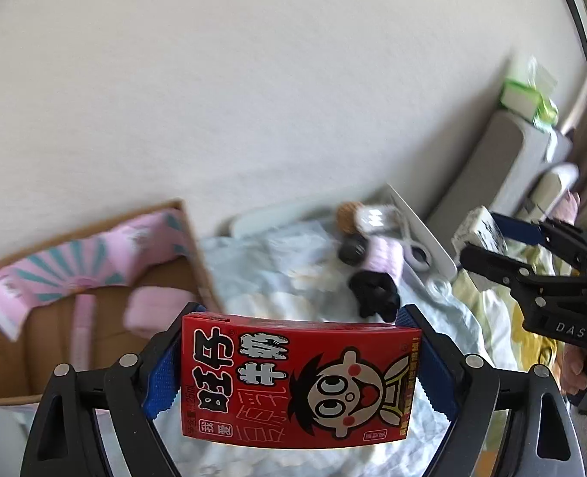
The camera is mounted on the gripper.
- Range to the surface at x=119, y=58 (meters)? Leave out the unit.
= 0.149
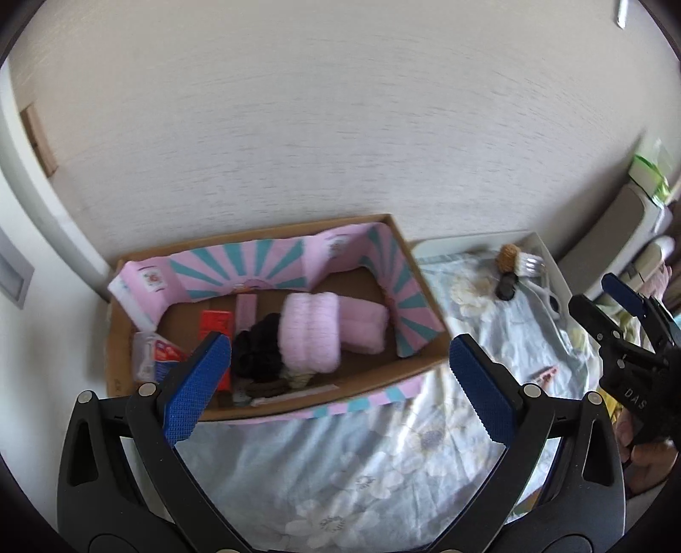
- Range to the surface at x=445, y=70 (meters)? Leave out the unit.
= 0.163
